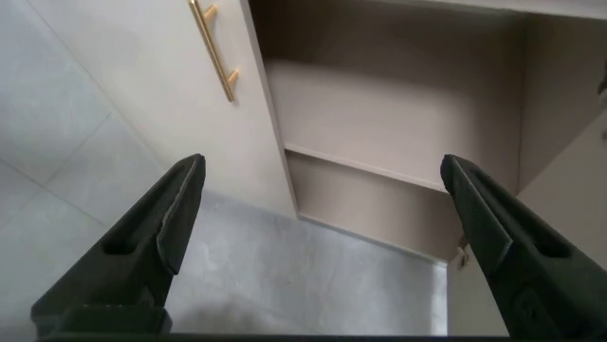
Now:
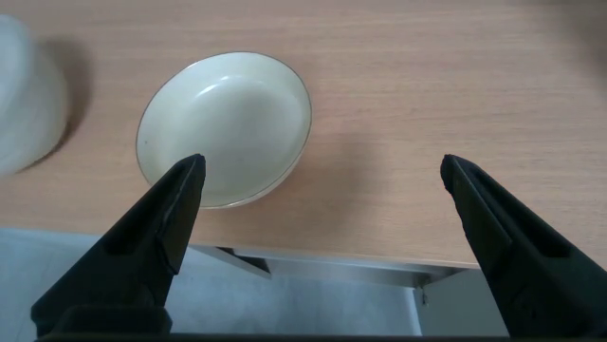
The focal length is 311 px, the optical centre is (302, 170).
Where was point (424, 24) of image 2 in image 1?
out of view
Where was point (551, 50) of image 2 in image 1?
out of view
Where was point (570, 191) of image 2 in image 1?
out of view
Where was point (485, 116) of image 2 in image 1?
out of view
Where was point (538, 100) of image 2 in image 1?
out of view
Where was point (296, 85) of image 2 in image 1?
out of view
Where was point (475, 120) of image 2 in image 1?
out of view
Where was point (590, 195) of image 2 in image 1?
out of view
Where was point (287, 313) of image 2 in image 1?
[303, 266]
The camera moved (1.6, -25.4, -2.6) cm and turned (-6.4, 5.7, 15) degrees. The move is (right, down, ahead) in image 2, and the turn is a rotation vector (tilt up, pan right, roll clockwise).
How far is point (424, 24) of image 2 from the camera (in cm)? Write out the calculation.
In image 1: out of view, so can't triangulate
Depth ~ 29.0 cm
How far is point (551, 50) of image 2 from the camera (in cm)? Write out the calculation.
In image 1: out of view, so can't triangulate
Depth ~ 26.0 cm
